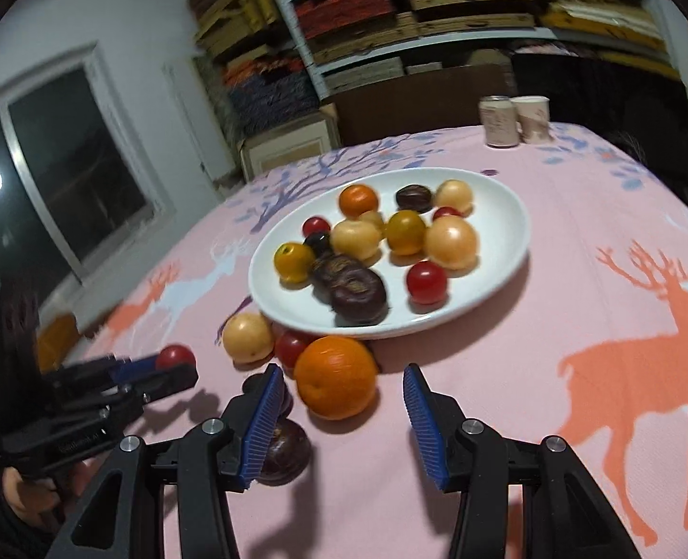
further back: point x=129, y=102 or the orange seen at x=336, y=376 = point x=129, y=102
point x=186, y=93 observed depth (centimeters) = 125
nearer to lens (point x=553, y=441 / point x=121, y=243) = point x=553, y=441
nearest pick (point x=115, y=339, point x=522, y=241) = point x=522, y=241
